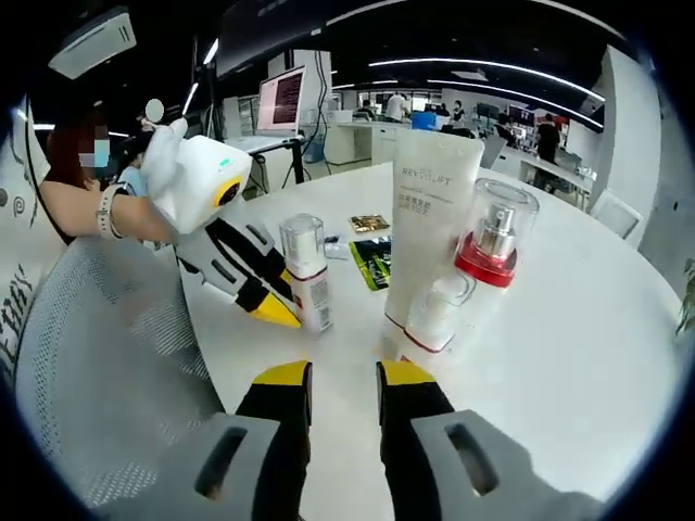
**Question:** Work out how far the red-collared pump bottle near (494, 245) is from the camera's viewpoint. (in centimetres) Answer in JSON.
**Answer:** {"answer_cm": 10.4}

**Question:** i need the depth for the tall white tube near (430, 228)
(in centimetres) Answer in JSON.
**Answer:** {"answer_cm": 13.2}

**Question:** Of the two, the short white bottle near (434, 316) and the point at (373, 334), which one is farther back? Answer in JSON.
**Answer:** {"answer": "point at (373, 334)"}

